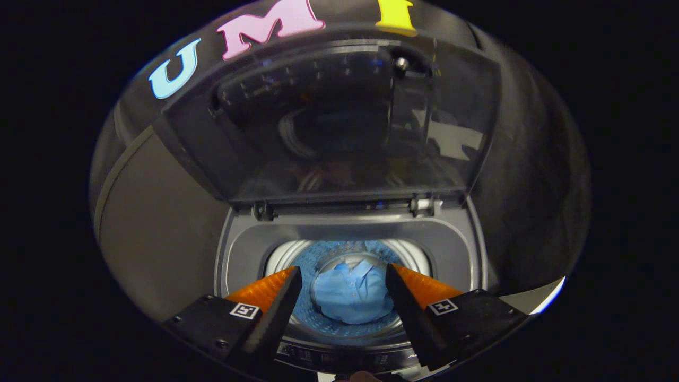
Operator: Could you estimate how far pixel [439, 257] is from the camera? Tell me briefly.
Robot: The depth at pixel [439, 257] is 201 millimeters.
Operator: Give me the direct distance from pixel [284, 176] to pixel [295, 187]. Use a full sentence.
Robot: A string stretched from pixel [284, 176] to pixel [295, 187] would measure 23 millimeters.
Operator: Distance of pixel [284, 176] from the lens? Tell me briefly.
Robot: Pixel [284, 176] lies at roughly 196 millimeters from the camera.
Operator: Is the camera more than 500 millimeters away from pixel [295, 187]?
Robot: no
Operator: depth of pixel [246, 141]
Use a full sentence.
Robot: As far as I can tell, pixel [246, 141] is 156 millimeters from the camera.
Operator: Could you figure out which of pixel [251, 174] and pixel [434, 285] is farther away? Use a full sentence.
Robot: Between pixel [251, 174] and pixel [434, 285], the one lying at greater depth is pixel [251, 174].
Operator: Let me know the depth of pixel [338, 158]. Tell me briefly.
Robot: Pixel [338, 158] lies at roughly 173 millimeters from the camera.
